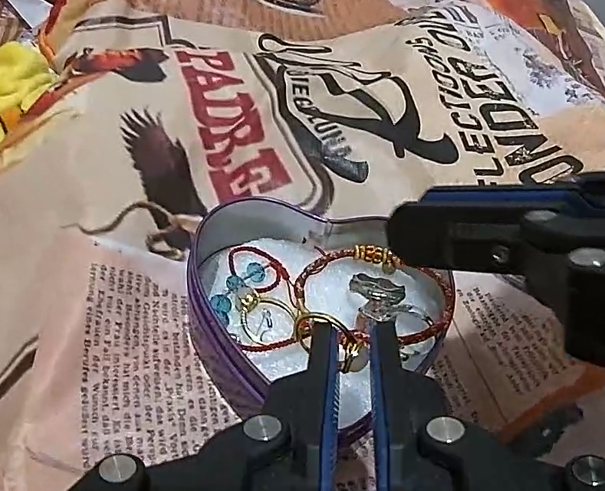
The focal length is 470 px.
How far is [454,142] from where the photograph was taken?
27.3cm

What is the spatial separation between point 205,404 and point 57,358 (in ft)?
0.19

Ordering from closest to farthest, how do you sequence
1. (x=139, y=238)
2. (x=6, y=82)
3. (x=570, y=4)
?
(x=139, y=238)
(x=6, y=82)
(x=570, y=4)

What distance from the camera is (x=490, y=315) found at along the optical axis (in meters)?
0.20

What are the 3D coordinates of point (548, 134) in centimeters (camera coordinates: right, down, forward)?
(17.0, -7.7, 28.9)

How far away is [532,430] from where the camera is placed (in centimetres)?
14.6

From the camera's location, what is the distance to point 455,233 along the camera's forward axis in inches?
4.46

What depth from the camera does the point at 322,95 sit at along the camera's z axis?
10.88 inches

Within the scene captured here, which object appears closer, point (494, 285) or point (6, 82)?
point (494, 285)

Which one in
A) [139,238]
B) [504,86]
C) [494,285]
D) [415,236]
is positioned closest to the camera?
[415,236]

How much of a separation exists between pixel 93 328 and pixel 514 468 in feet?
0.48

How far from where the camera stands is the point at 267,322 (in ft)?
0.53

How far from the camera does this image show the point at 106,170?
0.651ft

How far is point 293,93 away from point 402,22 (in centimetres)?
24.3

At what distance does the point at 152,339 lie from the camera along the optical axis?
0.564ft

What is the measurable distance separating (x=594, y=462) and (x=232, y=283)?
0.435 ft

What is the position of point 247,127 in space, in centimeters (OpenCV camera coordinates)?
(-3.1, -6.3, 24.9)

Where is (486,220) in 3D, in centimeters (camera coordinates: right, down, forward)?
(4.5, -0.6, 10.9)

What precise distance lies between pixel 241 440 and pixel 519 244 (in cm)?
7.0

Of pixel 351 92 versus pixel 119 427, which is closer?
pixel 119 427

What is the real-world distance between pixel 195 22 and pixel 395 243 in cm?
37.8

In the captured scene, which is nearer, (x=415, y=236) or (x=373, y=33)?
(x=415, y=236)

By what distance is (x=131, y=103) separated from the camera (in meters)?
0.23
